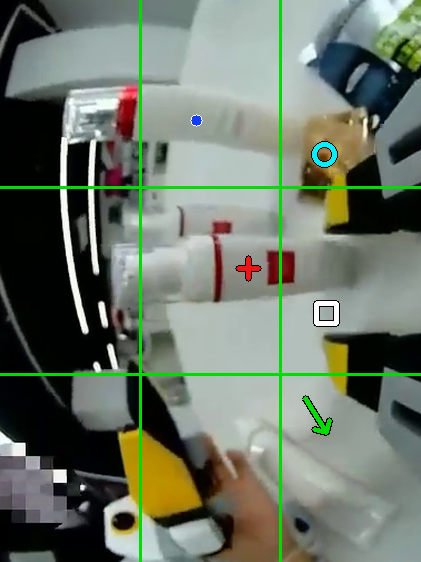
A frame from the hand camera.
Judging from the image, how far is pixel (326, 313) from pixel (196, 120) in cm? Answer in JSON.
{"value_cm": 15.0}
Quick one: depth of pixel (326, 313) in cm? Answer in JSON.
{"value_cm": 14.1}
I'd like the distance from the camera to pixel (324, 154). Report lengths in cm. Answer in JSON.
{"value_cm": 12.4}
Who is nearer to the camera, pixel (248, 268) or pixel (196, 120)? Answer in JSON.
{"value": "pixel (248, 268)"}
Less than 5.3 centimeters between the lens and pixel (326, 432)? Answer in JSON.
{"value": false}
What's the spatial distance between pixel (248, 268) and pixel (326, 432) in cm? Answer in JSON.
{"value_cm": 13.9}
